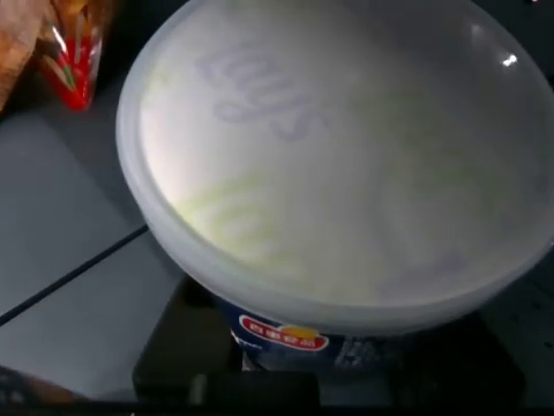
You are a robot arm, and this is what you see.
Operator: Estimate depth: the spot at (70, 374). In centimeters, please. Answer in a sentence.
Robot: Measured from the camera, the spot at (70, 374) is 23.9 centimeters away.
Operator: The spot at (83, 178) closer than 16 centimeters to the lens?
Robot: No
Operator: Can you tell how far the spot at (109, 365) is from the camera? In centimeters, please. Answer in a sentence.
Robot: The spot at (109, 365) lies at roughly 24.3 centimeters from the camera.
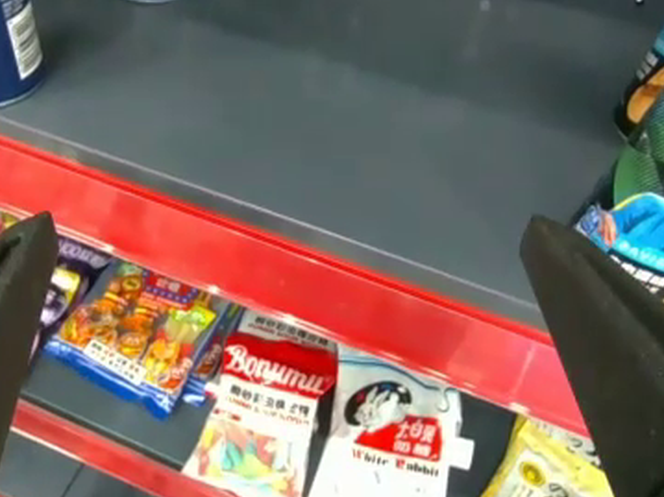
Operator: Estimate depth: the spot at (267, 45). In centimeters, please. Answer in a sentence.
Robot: Measured from the camera, the spot at (267, 45) is 38.5 centimeters away.
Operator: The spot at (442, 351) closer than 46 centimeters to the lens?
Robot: Yes
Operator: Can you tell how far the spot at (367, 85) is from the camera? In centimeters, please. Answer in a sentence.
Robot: The spot at (367, 85) lies at roughly 37.1 centimeters from the camera.
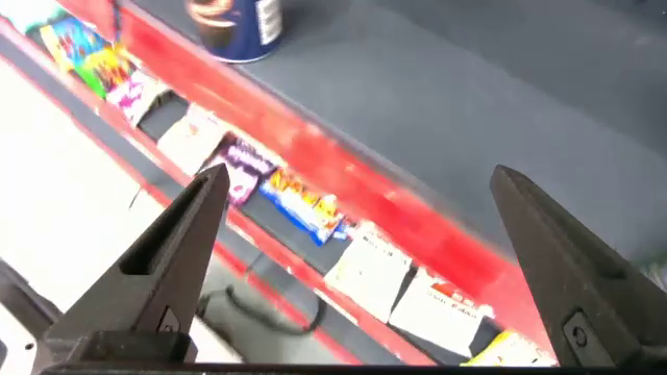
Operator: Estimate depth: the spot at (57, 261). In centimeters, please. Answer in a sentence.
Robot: Measured from the camera, the spot at (57, 261) is 109.7 centimeters away.
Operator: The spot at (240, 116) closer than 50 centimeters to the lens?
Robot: Yes
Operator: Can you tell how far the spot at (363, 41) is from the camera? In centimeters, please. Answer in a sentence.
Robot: The spot at (363, 41) lies at roughly 28.7 centimeters from the camera.
